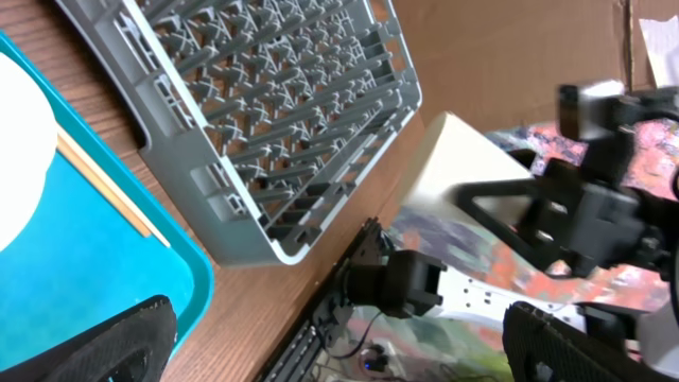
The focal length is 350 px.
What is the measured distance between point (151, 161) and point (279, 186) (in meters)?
0.171

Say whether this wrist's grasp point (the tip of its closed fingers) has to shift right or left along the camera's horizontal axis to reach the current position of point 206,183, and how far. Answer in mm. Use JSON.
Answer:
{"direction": "left", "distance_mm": 126}

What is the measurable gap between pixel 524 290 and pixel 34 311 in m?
1.138

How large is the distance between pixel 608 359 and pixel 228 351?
1.334 feet

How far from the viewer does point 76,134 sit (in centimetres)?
29.2

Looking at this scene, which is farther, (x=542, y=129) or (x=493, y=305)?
(x=542, y=129)

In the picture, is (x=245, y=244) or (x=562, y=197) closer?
(x=562, y=197)

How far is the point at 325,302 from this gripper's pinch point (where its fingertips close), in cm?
42.1

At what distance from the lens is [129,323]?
75 millimetres

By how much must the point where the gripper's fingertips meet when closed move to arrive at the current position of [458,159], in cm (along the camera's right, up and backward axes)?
(8.5, 5.7, -15.1)

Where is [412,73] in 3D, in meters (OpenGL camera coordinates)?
(0.136, 0.226, -0.657)

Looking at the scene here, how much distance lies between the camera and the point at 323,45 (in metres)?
0.563

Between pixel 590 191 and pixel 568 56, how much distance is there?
0.657m

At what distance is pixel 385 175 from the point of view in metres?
0.734

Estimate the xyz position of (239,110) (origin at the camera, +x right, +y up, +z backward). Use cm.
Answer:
(-12.6, 10.1, -42.7)

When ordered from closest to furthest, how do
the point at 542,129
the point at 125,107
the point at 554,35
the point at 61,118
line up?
the point at 61,118 < the point at 125,107 < the point at 554,35 < the point at 542,129

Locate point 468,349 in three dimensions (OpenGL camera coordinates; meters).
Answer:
(0.423, -0.523, -1.136)

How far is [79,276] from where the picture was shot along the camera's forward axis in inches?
11.37

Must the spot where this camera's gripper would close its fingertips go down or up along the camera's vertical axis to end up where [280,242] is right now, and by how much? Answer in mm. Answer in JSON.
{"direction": "down", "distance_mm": 25}

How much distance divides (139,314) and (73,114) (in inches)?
11.35

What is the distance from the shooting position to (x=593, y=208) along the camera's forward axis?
216 millimetres

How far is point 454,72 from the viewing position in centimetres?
83.4

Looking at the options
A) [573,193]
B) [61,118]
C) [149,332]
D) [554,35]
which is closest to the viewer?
[149,332]

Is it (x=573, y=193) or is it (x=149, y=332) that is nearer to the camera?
(x=149, y=332)

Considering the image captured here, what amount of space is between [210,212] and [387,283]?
249 millimetres

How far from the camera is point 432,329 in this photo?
3.915ft

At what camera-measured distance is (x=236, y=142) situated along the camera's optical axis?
42.5cm
